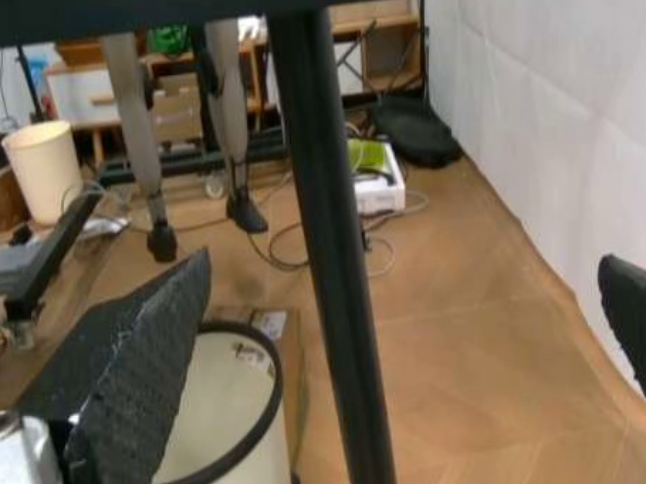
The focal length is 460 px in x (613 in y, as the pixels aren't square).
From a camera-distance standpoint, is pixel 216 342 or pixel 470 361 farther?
pixel 470 361

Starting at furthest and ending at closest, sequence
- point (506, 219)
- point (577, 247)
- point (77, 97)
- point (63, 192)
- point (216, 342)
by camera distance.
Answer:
point (77, 97)
point (63, 192)
point (506, 219)
point (577, 247)
point (216, 342)

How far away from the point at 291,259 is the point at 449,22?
1.00 m

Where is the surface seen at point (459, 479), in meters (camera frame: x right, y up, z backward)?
(0.273, -0.355, -0.889)

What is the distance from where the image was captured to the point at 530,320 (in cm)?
119.2

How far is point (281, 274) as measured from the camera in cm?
152.8

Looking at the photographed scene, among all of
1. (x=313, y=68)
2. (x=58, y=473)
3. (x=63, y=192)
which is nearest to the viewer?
(x=58, y=473)

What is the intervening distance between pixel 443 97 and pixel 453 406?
4.401 feet

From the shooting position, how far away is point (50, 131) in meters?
1.99

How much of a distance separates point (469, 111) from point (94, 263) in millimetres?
1461

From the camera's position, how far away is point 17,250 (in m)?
1.72

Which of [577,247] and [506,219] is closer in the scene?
[577,247]

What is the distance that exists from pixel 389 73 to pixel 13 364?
6.004 feet

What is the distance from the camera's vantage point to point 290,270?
1.54 m

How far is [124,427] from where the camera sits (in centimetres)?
8.4

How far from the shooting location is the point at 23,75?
252.4 centimetres

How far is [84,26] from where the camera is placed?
25.9 centimetres

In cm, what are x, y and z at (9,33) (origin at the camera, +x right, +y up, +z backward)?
(-16.6, 8.3, -25.9)

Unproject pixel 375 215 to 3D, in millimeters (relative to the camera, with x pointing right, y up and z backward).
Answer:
(201, 76, -1720)

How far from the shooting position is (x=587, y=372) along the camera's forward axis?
1.03 metres

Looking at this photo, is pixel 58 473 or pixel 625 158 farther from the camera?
pixel 625 158

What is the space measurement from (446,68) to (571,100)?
97.9 cm

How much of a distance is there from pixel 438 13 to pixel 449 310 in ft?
3.85
